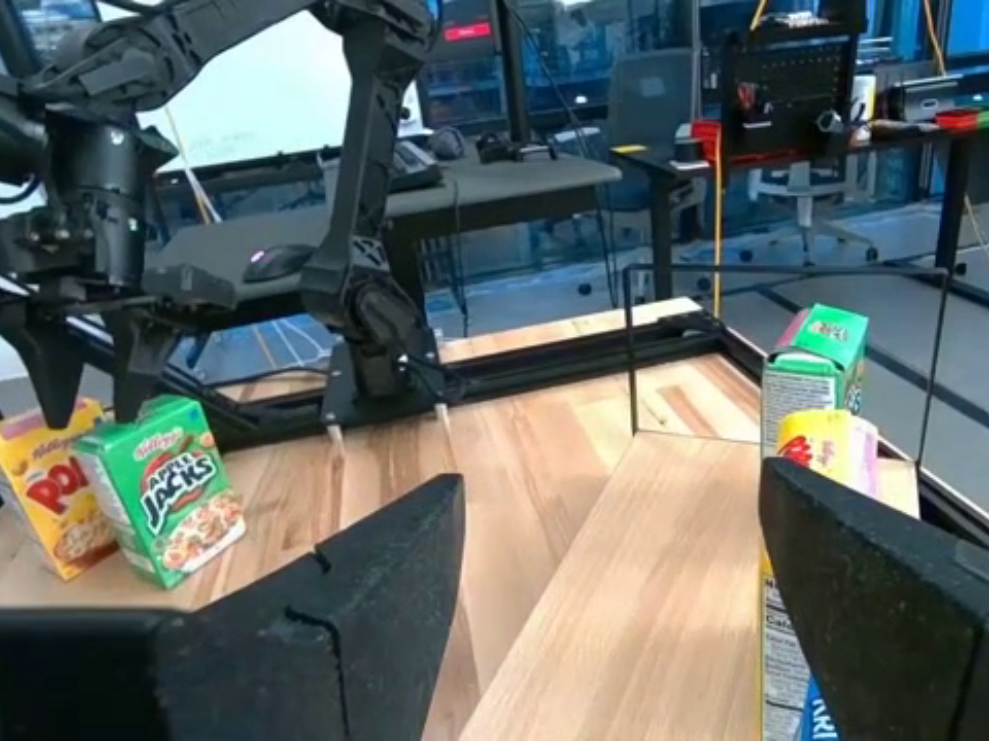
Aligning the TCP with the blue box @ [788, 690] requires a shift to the right.
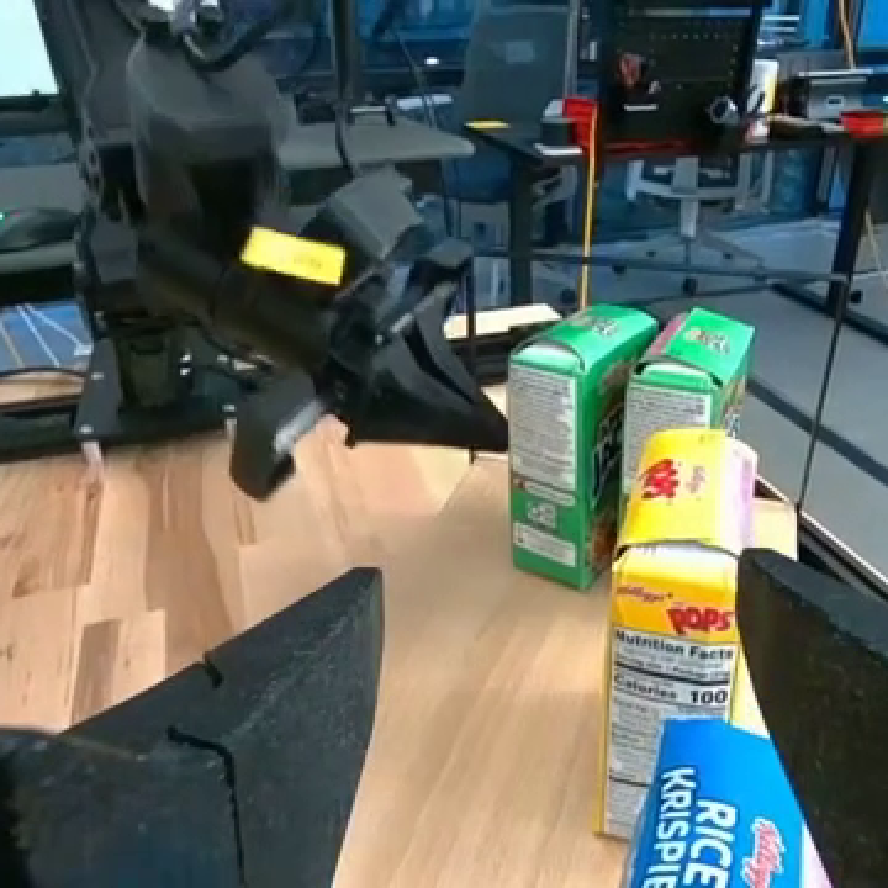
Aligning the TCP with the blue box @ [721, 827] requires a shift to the right.
